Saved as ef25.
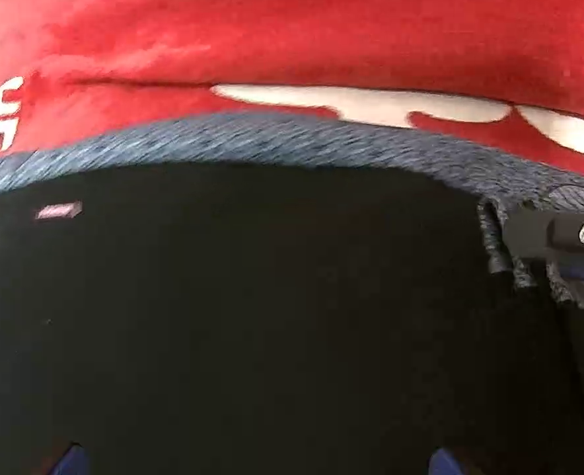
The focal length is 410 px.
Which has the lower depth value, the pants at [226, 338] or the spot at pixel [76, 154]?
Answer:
pants at [226, 338]
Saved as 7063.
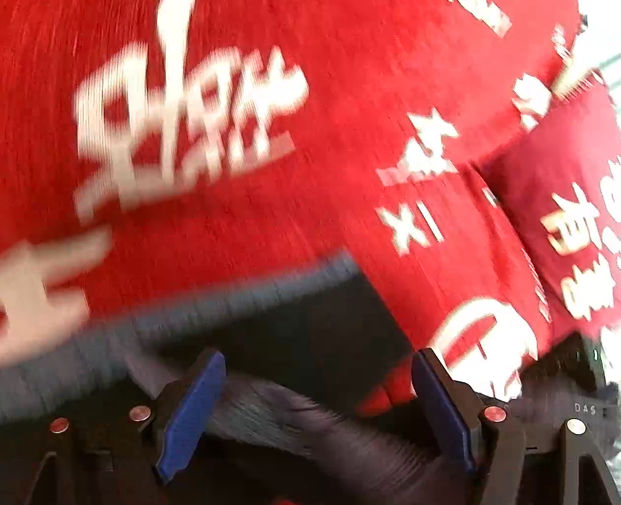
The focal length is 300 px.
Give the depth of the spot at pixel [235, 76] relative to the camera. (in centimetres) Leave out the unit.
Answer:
18.2
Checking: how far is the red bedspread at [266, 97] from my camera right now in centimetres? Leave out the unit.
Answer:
21.7
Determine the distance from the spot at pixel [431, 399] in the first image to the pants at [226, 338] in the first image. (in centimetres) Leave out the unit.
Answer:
7.4
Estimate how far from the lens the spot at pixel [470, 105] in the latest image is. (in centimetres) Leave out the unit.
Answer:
38.0
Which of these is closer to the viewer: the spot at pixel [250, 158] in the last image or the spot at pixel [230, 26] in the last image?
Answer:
spot at pixel [230, 26] in the last image
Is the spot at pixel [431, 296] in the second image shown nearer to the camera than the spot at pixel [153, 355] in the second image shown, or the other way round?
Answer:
spot at pixel [153, 355] in the second image shown
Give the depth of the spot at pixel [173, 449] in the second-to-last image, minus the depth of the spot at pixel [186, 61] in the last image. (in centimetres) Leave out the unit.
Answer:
-3.2
